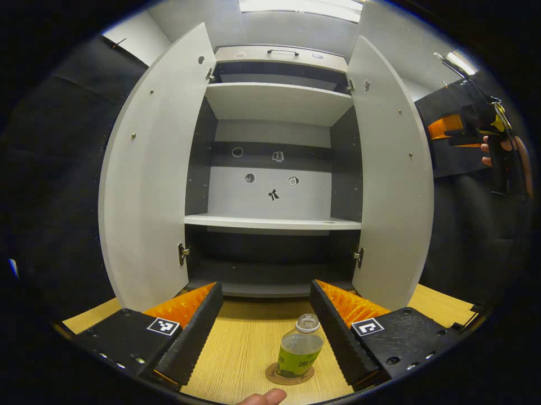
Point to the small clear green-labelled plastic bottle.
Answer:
(300,353)

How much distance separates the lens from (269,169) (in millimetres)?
669

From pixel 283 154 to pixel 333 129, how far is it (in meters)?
0.245

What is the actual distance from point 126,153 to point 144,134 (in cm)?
5.3

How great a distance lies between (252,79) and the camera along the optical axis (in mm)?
550

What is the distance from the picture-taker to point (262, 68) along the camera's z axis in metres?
0.481

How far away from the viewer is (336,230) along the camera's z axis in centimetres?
59.4

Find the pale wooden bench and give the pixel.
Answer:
[241,348]

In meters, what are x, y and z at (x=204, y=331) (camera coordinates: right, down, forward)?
(-0.044, 0.096, 0.085)

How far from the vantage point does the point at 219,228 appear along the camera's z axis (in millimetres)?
635

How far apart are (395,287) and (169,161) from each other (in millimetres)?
513

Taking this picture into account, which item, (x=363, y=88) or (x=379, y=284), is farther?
(x=363, y=88)

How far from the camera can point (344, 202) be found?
0.563 metres

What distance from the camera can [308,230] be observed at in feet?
2.194

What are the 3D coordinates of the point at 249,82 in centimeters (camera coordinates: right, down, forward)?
(-6.2, -40.0, 42.4)

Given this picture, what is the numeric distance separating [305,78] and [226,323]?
3.164 feet

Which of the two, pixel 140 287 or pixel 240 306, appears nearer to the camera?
pixel 140 287

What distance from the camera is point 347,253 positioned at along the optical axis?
0.484 meters

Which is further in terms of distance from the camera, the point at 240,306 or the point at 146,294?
the point at 240,306
